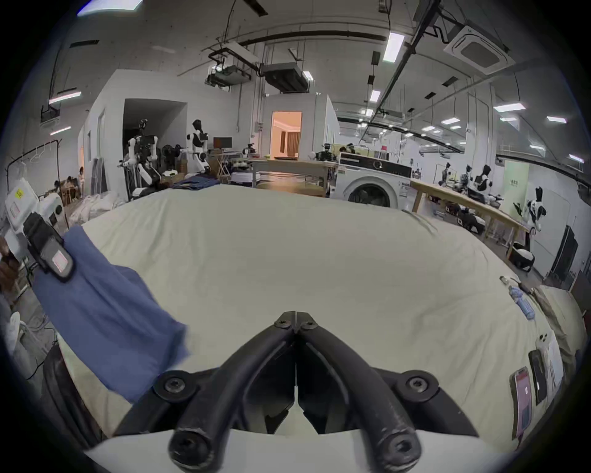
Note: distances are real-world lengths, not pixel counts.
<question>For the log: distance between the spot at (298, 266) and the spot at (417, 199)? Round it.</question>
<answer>133 centimetres</answer>
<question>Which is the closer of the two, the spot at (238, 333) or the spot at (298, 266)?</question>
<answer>The spot at (238, 333)</answer>
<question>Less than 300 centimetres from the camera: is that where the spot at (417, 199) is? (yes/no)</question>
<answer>Yes</answer>
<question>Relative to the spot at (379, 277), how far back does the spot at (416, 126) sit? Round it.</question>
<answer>548 centimetres</answer>
